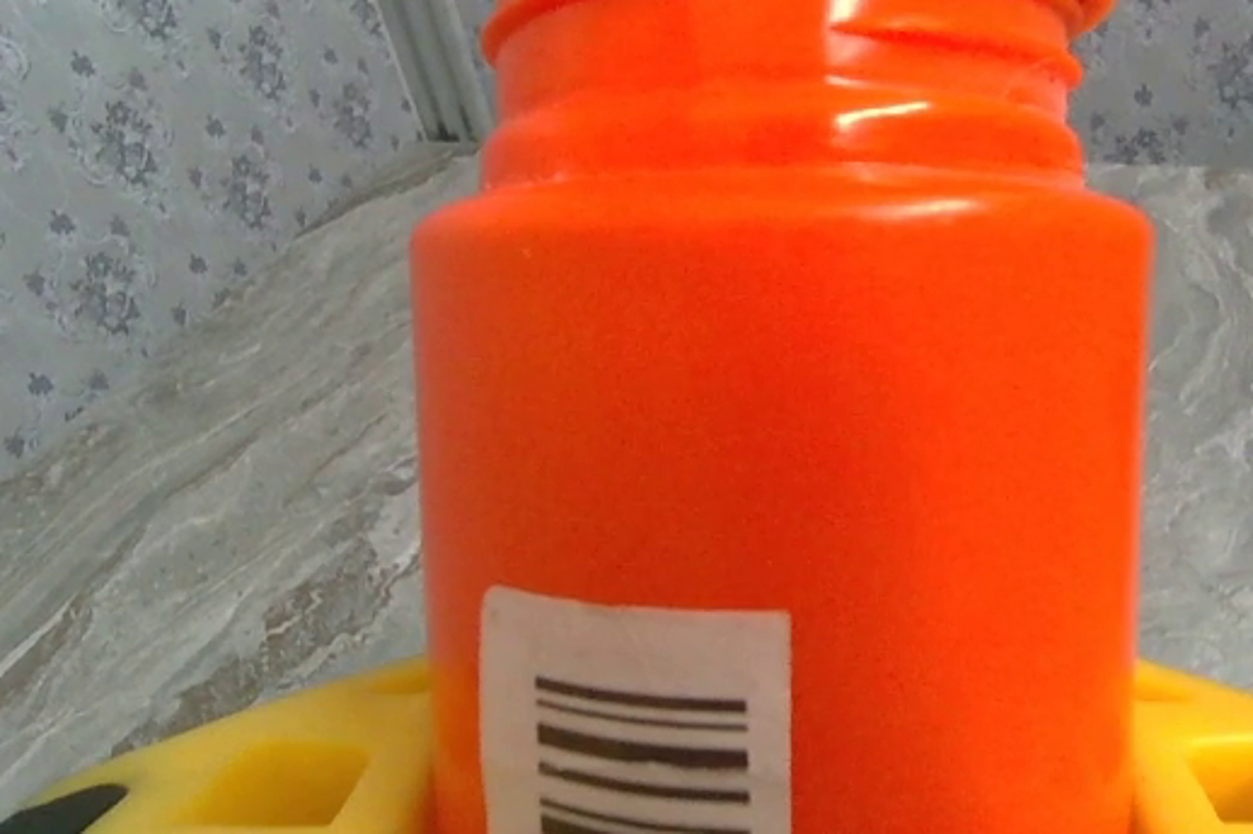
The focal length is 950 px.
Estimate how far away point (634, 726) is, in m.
0.05
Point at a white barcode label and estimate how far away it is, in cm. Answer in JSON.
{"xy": [637, 726], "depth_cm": 4.9}
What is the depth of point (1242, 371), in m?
0.42
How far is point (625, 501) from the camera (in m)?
0.05
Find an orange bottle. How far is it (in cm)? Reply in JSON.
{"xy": [782, 303], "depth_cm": 4.6}
